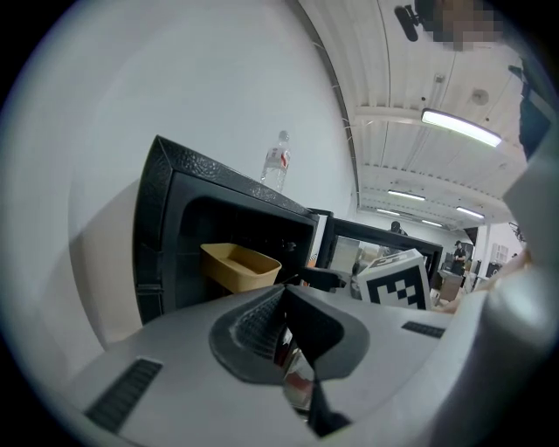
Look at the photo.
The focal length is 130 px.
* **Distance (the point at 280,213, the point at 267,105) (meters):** 0.661
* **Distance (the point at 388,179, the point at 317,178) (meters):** 3.245
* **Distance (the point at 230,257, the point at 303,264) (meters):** 0.202
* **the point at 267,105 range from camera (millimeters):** 532
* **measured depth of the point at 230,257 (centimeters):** 32.3
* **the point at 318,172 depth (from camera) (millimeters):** 1252
